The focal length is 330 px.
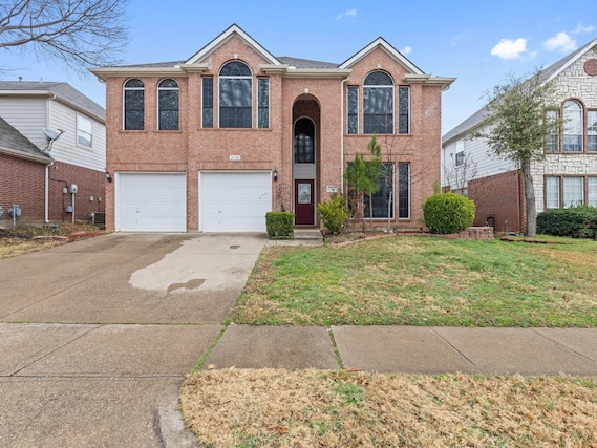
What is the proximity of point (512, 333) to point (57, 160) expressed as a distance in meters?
18.5

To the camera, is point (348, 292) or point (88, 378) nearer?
point (88, 378)

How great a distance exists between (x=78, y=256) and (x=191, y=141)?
6207 mm

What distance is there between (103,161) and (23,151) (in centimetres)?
540

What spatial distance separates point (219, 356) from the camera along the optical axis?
353 cm

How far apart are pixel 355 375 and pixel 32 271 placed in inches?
296

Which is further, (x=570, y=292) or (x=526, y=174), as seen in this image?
(x=526, y=174)

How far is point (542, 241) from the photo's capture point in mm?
11303

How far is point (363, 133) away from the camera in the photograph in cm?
1401

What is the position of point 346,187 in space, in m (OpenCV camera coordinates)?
(1.97, -1.50, 13.54)

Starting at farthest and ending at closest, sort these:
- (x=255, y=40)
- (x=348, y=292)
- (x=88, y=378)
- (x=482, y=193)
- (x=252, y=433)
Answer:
(x=482, y=193) → (x=255, y=40) → (x=348, y=292) → (x=88, y=378) → (x=252, y=433)

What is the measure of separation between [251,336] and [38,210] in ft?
49.6

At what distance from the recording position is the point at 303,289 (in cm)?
578

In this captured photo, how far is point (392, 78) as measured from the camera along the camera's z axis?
13.8m

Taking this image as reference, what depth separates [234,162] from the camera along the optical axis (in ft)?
42.9

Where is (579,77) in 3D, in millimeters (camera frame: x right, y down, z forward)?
(12815, -6695, 15017)

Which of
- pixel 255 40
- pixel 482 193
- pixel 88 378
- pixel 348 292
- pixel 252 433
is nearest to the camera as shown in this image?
pixel 252 433

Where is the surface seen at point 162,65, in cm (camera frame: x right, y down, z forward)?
(-554, -645, 1361)

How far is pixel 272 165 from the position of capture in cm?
1304

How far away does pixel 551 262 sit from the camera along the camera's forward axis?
7.94 metres

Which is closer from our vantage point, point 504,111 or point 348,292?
point 348,292

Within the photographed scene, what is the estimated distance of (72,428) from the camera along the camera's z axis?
236 cm

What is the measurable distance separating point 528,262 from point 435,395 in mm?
6770
